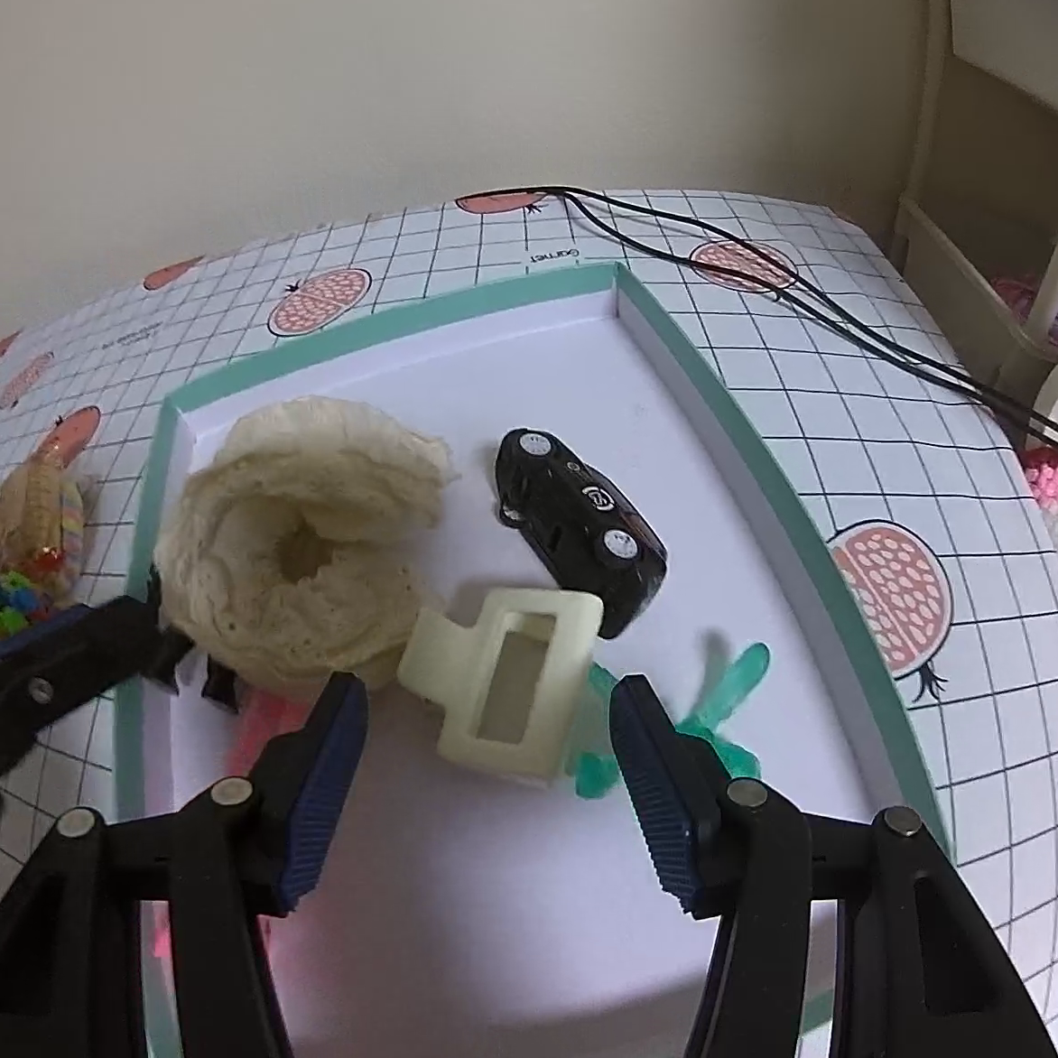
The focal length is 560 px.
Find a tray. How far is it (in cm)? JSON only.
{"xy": [480, 923], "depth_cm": 13.0}
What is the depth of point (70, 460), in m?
0.28
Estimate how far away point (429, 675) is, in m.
0.14
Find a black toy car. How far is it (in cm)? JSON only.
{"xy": [586, 532], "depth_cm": 15.8}
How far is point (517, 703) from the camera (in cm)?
13.9
